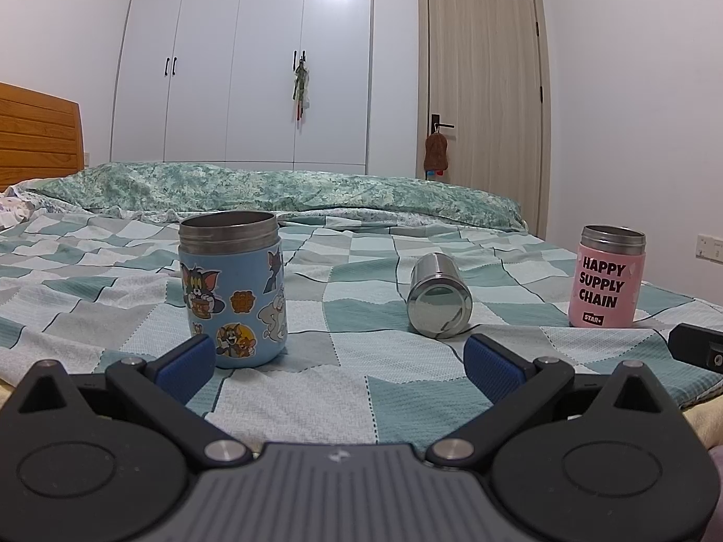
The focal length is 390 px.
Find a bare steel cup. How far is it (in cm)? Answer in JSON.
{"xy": [439, 295], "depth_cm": 35.6}
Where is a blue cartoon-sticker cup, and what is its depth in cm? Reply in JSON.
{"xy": [233, 290], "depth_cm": 26.4}
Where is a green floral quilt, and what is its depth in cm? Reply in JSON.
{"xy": [291, 190], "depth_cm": 117.2}
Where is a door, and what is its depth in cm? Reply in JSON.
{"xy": [484, 102], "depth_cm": 222.9}
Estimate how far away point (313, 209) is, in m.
1.123
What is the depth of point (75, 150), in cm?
175.9
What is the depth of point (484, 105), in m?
2.232
